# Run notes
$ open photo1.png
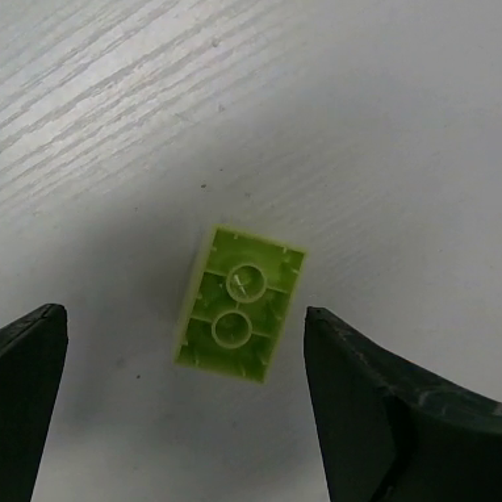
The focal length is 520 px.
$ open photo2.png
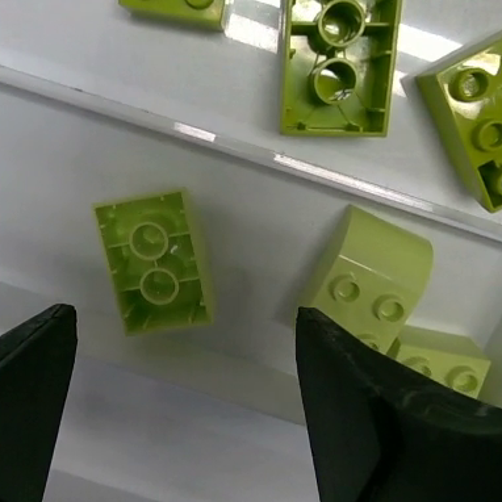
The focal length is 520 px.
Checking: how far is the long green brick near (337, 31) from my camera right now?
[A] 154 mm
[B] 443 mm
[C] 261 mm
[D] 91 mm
[A] 154 mm
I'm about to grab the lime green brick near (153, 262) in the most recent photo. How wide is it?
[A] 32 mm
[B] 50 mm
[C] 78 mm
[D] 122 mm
[A] 32 mm
